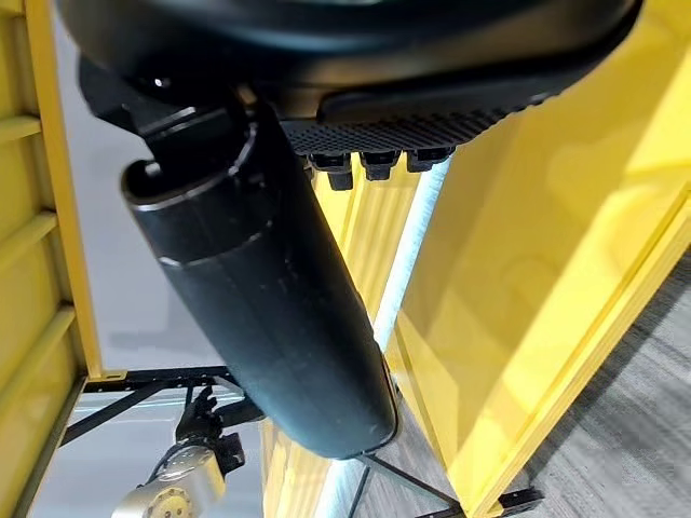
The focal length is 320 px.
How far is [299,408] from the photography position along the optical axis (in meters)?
0.072

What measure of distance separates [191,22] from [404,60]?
3.1cm

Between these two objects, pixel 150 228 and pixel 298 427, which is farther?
pixel 298 427

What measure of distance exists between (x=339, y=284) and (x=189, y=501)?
1.476ft

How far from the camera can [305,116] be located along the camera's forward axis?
6.5cm

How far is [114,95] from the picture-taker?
5.1 centimetres

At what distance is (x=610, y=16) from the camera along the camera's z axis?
5.1 centimetres

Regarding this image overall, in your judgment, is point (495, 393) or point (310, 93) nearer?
point (310, 93)

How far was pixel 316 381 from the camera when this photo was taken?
2.70 inches

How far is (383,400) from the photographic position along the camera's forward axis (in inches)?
3.19

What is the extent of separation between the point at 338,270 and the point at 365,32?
0.038 meters

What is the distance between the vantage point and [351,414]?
0.250 ft

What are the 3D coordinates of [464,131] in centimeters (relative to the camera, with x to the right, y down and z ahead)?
(2.7, -3.2, 7.5)

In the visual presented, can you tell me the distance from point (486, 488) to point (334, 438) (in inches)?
21.50

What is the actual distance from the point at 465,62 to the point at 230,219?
45 millimetres

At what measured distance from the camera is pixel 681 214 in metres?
0.309

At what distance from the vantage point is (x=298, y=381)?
68 mm

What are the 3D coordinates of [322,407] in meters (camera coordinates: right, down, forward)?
(-0.005, 0.031, 0.073)

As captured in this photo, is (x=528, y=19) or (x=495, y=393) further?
(x=495, y=393)

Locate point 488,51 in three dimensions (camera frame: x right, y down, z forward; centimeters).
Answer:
(2.2, -3.4, 5.0)

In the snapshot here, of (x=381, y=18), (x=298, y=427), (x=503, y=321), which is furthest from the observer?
(x=503, y=321)

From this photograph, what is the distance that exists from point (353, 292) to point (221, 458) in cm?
49.1

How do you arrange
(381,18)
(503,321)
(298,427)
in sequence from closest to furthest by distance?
(381,18) < (298,427) < (503,321)
